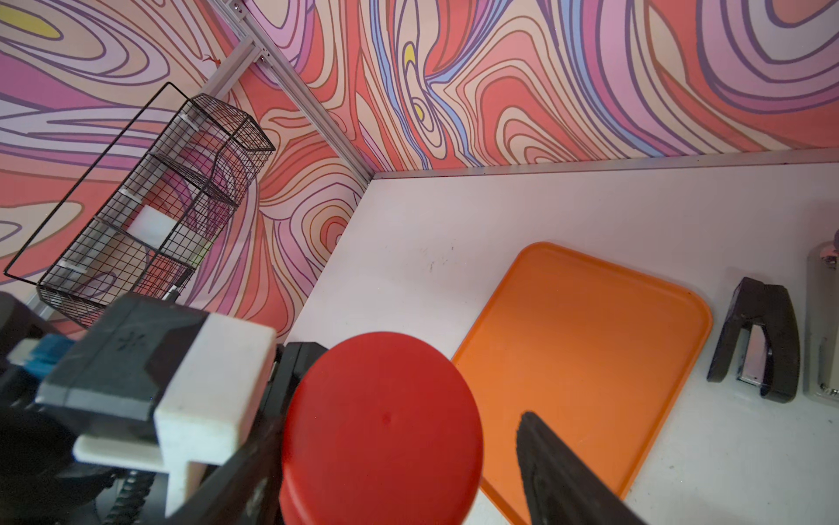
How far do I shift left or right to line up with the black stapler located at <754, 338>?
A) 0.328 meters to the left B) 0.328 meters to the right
B
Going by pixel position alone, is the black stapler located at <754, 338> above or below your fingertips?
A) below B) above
B
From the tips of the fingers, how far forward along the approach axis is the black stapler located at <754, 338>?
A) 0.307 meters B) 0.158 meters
B
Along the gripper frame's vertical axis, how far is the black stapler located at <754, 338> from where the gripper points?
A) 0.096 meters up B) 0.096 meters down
B
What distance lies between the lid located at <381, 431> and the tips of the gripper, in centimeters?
1.3 centimeters
